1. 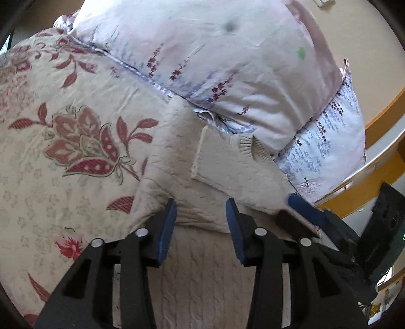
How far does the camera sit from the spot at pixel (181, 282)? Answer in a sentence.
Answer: The spot at pixel (181, 282) sits about 9.8 centimetres away.
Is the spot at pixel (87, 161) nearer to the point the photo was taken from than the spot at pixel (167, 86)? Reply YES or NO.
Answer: YES.
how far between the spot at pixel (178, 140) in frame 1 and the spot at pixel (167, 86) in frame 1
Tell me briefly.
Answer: 11.2 centimetres or so.
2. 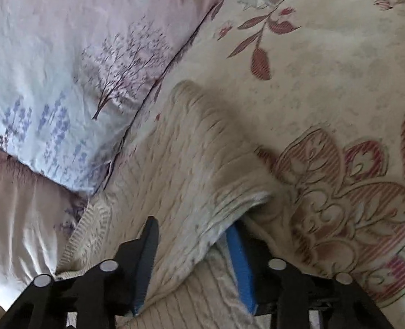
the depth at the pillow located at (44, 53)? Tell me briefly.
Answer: Roughly 19.4 centimetres.
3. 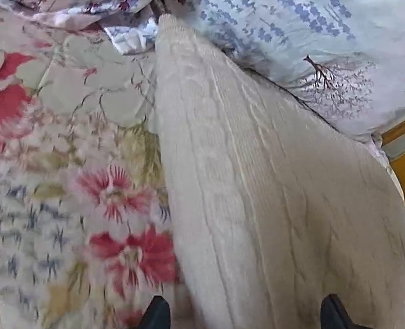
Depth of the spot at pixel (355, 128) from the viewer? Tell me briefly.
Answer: Depth: 41.2 centimetres.
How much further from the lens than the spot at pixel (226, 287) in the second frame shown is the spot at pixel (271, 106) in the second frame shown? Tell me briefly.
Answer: 2.1 centimetres more distance.
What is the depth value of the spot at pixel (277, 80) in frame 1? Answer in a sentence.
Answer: The camera is 19.2 centimetres from the spot at pixel (277, 80) in frame 1.
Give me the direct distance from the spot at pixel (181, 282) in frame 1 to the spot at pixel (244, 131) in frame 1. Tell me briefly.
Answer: Around 24.7 centimetres.
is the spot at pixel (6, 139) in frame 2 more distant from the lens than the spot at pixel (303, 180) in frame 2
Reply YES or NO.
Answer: YES.
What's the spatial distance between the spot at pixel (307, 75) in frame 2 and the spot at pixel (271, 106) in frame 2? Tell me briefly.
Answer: Roughly 3.4 centimetres in a straight line.
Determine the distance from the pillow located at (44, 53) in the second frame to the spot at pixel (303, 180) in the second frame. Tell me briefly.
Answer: Somewhere around 28.5 centimetres.
